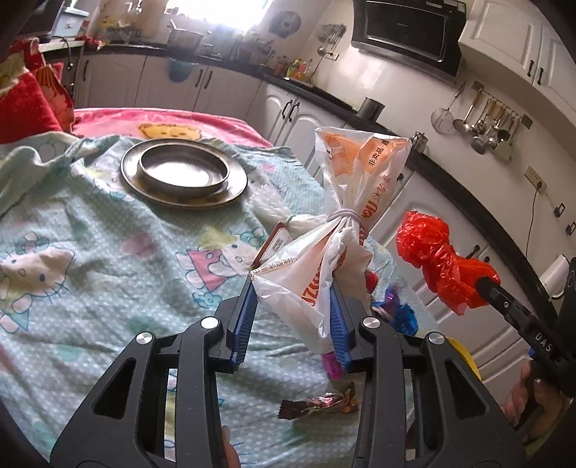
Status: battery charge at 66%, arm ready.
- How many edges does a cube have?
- A cube has 12 edges.
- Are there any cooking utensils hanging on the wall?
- Yes, several metal utensils hang from a rail on the wall.
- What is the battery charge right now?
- The battery charge is 66%.
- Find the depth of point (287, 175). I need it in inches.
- The camera depth at point (287, 175) is 17.1 inches.
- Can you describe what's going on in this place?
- This is a kitchen with white cabinets and a dark countertop, next to a surface covered by a pale blue cloth with a colourful print. Black gripper fingers are holding a white plastic bag with orange printing over the cloth, while another gripper on the right holds something red. Metal trays and a few small colourful items also lie on the cloth.
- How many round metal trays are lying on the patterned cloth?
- There are two, a smaller one resting on a larger one.
